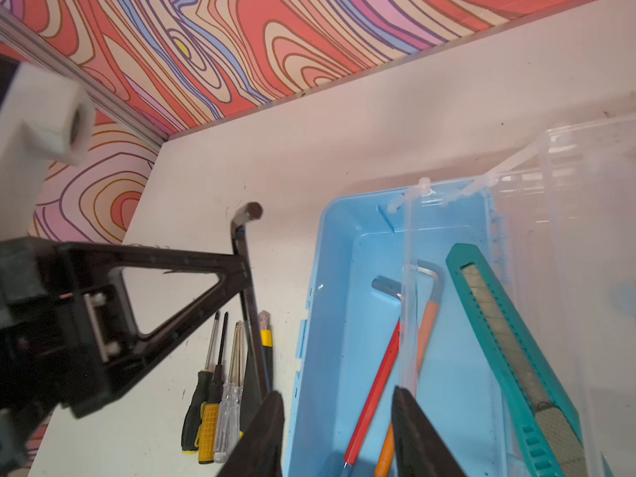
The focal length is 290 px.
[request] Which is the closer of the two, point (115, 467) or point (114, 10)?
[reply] point (115, 467)
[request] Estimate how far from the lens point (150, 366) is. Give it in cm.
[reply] 13.9 centimetres
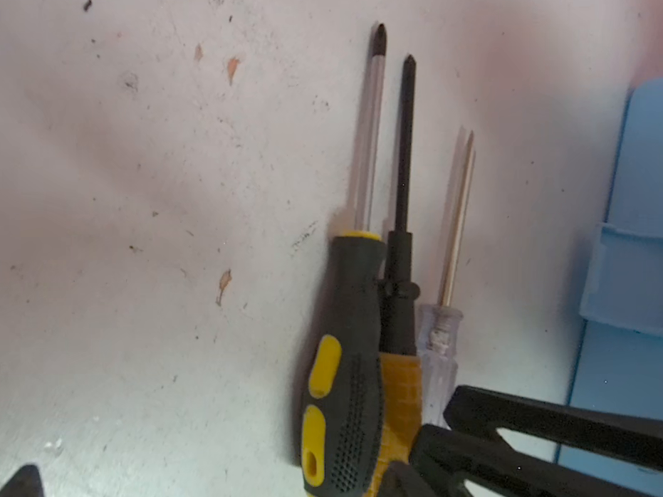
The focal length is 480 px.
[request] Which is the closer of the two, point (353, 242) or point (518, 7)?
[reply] point (353, 242)
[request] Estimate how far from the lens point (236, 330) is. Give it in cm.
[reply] 15.2 centimetres
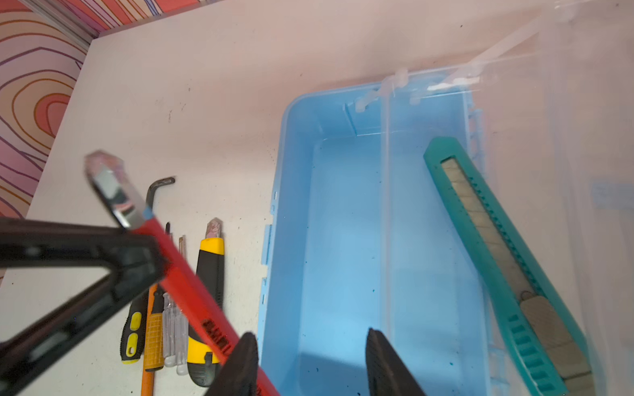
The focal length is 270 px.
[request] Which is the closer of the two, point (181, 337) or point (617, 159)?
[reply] point (617, 159)
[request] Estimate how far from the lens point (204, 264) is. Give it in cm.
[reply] 31.0 centimetres
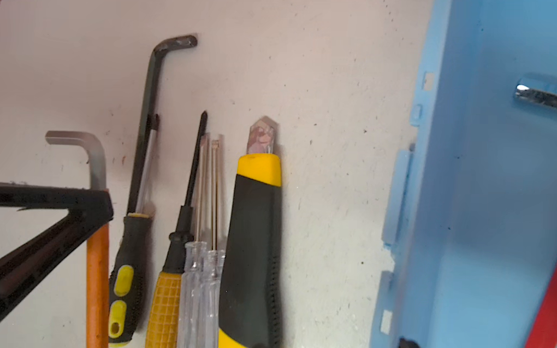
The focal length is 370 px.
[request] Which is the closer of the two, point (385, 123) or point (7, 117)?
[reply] point (385, 123)
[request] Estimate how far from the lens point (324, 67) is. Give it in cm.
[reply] 23.2 centimetres
